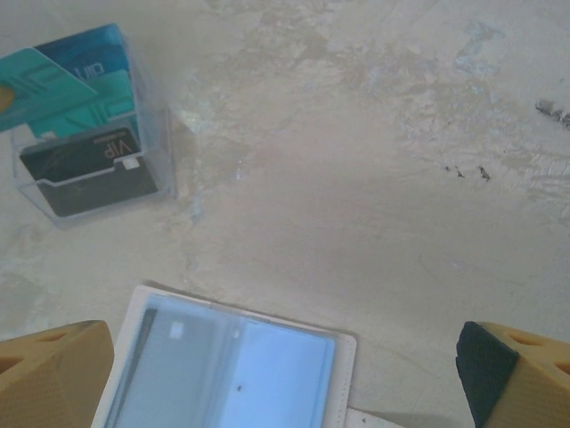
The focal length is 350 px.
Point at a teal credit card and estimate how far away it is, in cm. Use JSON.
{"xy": [113, 102], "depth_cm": 26.4}
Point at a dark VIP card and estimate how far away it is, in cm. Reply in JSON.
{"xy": [84, 155], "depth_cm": 26.0}
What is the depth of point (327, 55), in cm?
31.1
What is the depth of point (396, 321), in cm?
22.5
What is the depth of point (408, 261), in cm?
23.7
